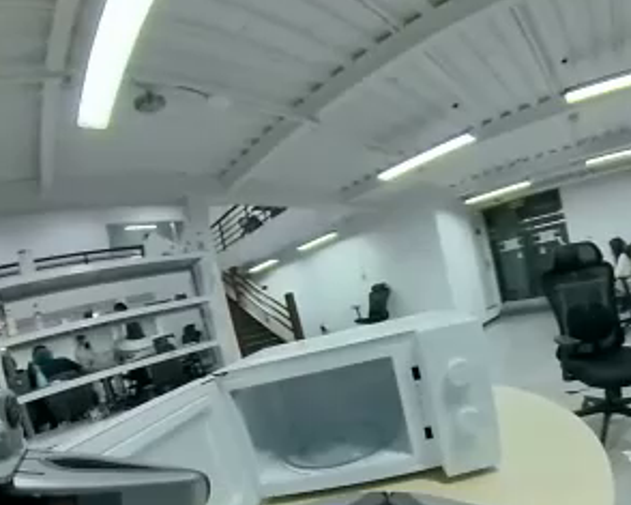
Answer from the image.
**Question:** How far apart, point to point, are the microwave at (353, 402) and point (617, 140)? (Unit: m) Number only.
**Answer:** 5.370

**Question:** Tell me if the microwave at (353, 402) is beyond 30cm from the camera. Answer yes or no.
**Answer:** yes

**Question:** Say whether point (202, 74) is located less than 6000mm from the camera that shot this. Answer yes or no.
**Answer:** yes

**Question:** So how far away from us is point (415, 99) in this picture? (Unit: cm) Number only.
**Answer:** 311.4

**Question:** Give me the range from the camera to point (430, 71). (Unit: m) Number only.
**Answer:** 2.694

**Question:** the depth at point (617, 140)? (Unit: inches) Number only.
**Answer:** 136.1

